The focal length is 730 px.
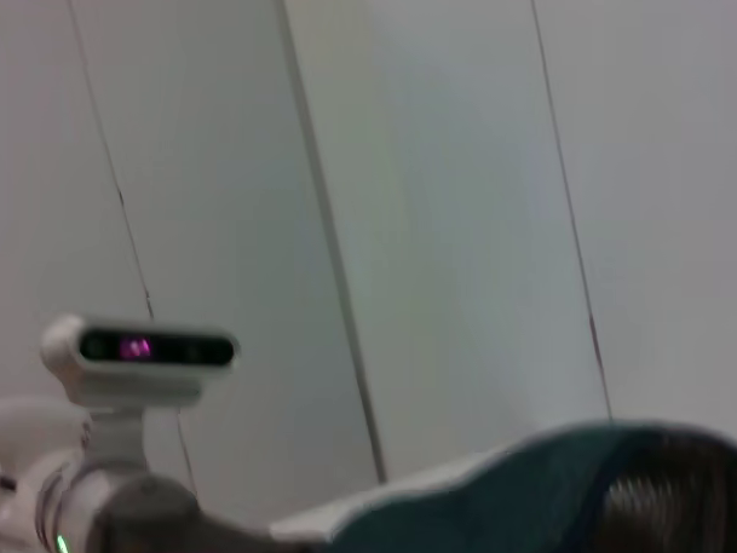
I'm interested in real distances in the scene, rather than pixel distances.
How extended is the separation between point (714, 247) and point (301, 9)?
0.959m

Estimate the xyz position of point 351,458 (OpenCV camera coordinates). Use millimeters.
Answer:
(-35, 372, 1501)

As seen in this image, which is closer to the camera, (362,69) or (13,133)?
(362,69)

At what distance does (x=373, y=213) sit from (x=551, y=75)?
0.569 m

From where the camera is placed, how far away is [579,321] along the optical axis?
0.704m

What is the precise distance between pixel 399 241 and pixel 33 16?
0.812m

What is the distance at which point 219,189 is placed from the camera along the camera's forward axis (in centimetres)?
142.4

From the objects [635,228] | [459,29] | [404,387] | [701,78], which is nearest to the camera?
[701,78]

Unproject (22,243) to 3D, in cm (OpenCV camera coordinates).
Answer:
(-63.5, -6.0, 136.8)

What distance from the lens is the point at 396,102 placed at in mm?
976

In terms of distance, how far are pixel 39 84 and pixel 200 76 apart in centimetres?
28.5

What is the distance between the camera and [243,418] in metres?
1.459

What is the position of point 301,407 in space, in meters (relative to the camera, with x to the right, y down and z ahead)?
(-0.134, 0.264, 1.478)

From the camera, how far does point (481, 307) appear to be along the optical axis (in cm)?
89.0

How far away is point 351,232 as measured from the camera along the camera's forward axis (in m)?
1.346

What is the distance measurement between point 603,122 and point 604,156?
2.8 cm

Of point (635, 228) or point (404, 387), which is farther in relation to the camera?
point (404, 387)

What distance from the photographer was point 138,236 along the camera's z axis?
1404 mm

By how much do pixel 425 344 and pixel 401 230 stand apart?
177 millimetres

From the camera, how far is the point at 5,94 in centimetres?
134.8

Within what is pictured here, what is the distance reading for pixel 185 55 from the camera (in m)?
1.397

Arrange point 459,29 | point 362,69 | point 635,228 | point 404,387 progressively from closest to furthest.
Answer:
point 635,228 < point 459,29 < point 362,69 < point 404,387

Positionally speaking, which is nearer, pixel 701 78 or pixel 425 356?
pixel 701 78
